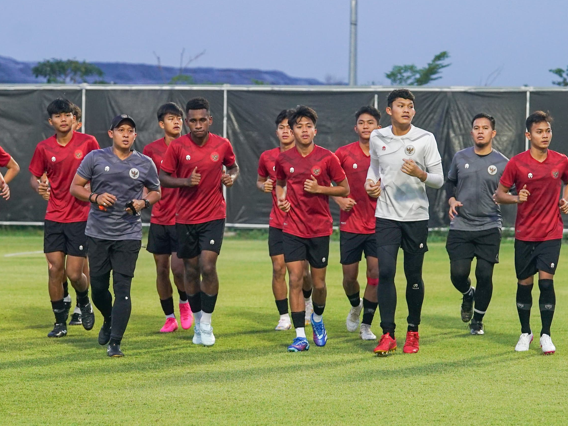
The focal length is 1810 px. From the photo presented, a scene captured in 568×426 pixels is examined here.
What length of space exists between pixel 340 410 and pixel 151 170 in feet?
14.7

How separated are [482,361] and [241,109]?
2498 cm

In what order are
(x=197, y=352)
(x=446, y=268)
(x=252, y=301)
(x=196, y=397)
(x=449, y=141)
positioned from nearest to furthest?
1. (x=196, y=397)
2. (x=197, y=352)
3. (x=252, y=301)
4. (x=446, y=268)
5. (x=449, y=141)

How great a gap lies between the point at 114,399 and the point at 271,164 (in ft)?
19.3

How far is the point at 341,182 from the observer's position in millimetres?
15821

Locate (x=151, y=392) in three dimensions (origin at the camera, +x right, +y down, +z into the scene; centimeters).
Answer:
(-89, 121, 1218)

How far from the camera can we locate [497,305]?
69.1 feet

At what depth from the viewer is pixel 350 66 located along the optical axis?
5083 cm

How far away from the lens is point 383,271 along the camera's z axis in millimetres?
15415

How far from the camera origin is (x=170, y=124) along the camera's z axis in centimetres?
1733

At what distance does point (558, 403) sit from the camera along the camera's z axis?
1162 cm

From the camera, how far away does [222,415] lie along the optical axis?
10938 millimetres

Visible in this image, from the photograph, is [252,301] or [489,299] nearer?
[489,299]

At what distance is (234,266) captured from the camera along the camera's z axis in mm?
29729

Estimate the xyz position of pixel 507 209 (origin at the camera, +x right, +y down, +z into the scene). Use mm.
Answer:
(4586, -76, 37230)

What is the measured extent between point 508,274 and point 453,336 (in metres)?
10.9

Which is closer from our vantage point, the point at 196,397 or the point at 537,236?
the point at 196,397

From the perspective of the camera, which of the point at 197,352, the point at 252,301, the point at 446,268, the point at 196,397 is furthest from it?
the point at 446,268

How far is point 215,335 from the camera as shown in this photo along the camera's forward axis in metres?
17.0

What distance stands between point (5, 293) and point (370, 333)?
7.13 metres

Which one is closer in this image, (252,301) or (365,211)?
(365,211)

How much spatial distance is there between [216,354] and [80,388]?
283 centimetres

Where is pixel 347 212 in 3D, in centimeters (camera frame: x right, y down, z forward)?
(59, -1, 1692)
